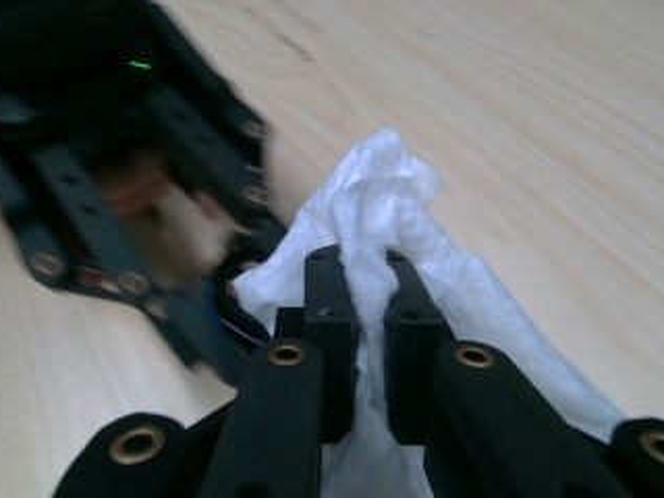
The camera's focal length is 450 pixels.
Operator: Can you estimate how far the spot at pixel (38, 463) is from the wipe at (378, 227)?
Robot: 15.6 centimetres.
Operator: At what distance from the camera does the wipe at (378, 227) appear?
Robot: 9.1 centimetres.
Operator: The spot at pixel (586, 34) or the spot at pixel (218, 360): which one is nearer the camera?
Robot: The spot at pixel (218, 360).
